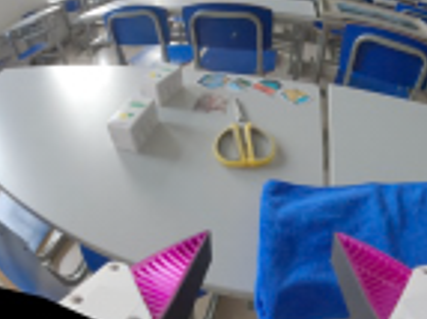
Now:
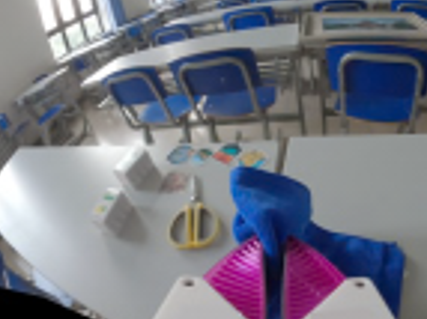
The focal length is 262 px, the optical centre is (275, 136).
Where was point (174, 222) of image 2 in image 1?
[219, 138]
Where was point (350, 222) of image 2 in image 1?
[399, 159]
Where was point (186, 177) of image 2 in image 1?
[225, 100]
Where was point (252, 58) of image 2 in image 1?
[270, 19]
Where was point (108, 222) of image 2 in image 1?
[134, 131]
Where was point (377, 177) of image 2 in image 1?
[412, 130]
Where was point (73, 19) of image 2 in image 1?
out of view
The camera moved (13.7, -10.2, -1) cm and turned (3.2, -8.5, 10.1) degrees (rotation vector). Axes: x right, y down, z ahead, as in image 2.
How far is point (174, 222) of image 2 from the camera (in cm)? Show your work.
Same point in image 1: (219, 138)
Lens distortion: too large to triangulate
Depth by eye: about 37.1 cm
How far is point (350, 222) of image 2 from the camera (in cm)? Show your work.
Same point in image 1: (399, 159)
Lens distortion: too large to triangulate
Depth by eye: about 33.6 cm
